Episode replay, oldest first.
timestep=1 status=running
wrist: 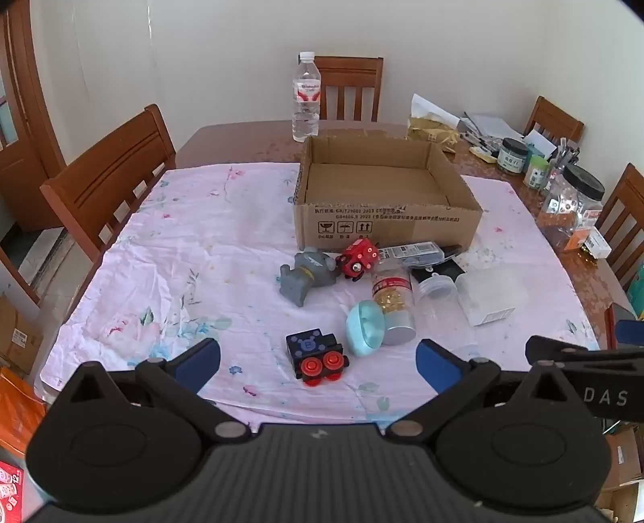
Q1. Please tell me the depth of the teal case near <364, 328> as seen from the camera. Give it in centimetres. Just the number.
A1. 28.6

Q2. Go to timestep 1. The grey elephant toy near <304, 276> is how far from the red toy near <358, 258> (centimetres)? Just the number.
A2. 6.6

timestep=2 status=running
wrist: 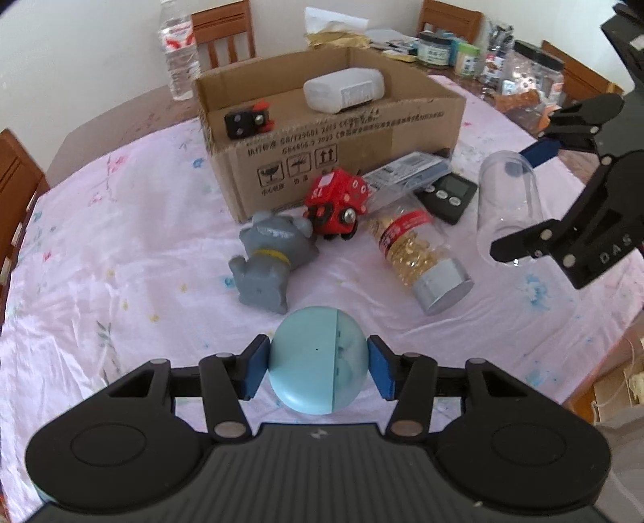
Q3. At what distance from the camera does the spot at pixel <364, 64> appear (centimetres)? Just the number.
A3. 37.0

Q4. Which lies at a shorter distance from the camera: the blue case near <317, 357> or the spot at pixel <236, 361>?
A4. spot at pixel <236, 361>

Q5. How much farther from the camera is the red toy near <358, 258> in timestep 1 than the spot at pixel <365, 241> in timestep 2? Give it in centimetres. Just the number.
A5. 10.3

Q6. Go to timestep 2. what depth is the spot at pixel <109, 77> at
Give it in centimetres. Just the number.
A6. 82.3

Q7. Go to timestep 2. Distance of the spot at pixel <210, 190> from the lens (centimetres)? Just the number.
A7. 28.2

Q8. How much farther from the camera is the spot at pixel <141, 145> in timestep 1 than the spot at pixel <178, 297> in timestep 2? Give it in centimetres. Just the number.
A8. 37.1

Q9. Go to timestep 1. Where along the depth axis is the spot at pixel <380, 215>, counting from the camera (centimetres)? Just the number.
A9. 36.4

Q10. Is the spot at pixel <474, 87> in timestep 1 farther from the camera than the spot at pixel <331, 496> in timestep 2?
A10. Yep

